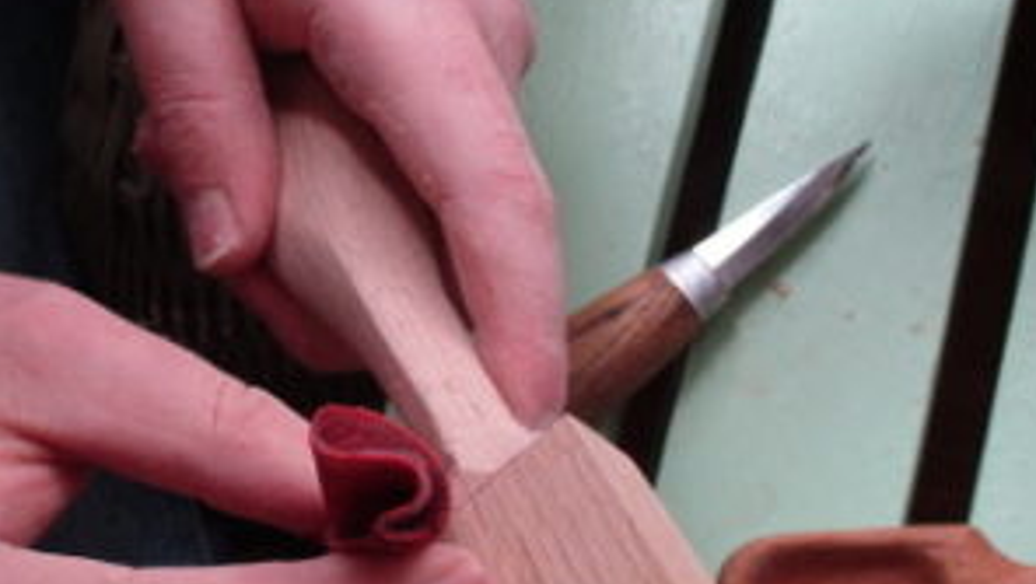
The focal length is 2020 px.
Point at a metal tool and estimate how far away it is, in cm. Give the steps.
Location: (684, 292)
Edges: (568, 389), (862, 145)
Size in the image = √((862 − 568)² + (389 − 145)²) = 382 px
Actual size ≈ 9.0 cm
Depth = focal length × actual size / size in the image = 2020 × 9.0 / 382 = 47.6 cm
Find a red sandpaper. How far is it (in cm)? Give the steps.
Location: (376, 480)
Edges: (323, 407), (421, 543)
Size in the image = √((421 − 323)² + (543 − 407)²) = 168 px
Actual size ≈ 2.8 cm
Depth = focal length × actual size / size in the image = 2020 × 2.8 / 168 = 33.7 cm
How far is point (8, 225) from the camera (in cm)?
54.2
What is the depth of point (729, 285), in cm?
49.0
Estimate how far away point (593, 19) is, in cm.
54.2
